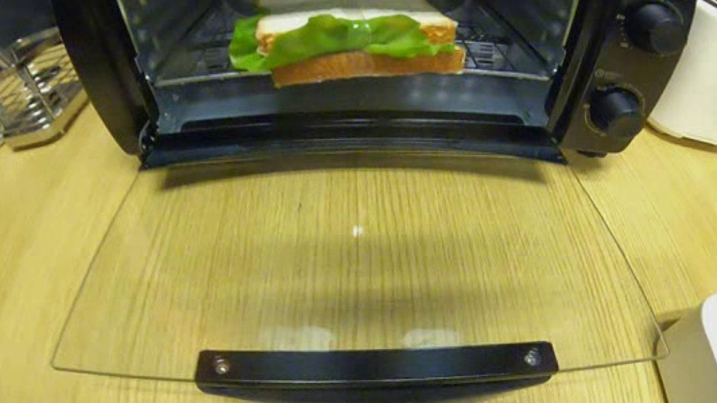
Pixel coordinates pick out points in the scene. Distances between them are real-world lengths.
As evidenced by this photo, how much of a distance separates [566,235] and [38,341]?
0.310 m

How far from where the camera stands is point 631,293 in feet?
0.694

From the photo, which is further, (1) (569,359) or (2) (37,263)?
(2) (37,263)

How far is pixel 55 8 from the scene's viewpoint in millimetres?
165

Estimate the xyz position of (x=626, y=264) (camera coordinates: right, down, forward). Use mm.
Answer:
(161, 35, 228)

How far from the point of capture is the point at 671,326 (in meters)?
0.175

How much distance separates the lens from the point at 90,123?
13.60 inches

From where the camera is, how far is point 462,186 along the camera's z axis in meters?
0.273

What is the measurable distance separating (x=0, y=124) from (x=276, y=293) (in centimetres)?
30.9

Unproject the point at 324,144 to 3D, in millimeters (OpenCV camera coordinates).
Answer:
(-19, -38, 256)

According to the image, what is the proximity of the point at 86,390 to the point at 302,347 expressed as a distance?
0.363ft

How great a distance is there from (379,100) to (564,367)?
207 millimetres

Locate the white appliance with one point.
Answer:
(716, 72)

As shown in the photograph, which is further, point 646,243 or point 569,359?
point 646,243

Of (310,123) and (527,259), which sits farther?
(310,123)

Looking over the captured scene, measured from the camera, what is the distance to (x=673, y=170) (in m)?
0.308

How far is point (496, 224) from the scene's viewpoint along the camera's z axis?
24.8 cm

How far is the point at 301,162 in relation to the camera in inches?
11.30

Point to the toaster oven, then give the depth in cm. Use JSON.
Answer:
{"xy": [352, 24], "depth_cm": 20.5}
